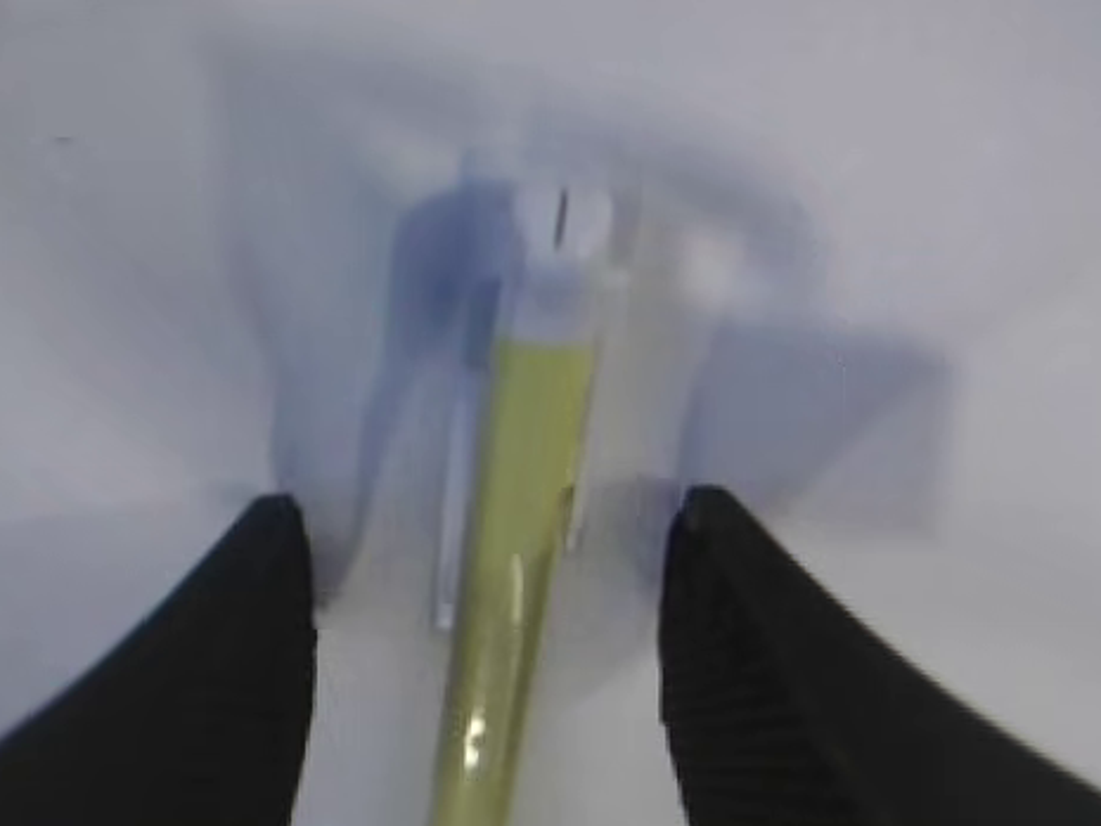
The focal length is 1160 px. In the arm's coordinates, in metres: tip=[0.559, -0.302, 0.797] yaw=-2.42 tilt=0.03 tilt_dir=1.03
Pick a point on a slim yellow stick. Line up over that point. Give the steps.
Slim yellow stick: pixel (522, 588)
Where the gripper would land: (479, 526)
Gap right in the picture ≈ 0.004 m
Gap up in the picture ≈ -0.002 m
Picture right, in the arm's axes = (cos(yaw), sin(yaw)) = (cos(-2.42), sin(-2.42)) = (-0.751, -0.661)
Picture up, in the arm's axes = (-sin(yaw), cos(yaw)) = (0.661, -0.751)
Move = gap right · picture right + gap up · picture up = 0.004 · (-0.751, -0.661) + (-0.002) · (0.661, -0.751) = (-0.004, -0.001) m
Goal = tip + move = (0.559, -0.302) + (-0.004, -0.001) = (0.555, -0.303) m
Distance to move = √((-0.004)² + (-0.001)²) = 0.004 m
Lined up to begin with (within 0.02 m)? 0.004 < 0.02, so yes
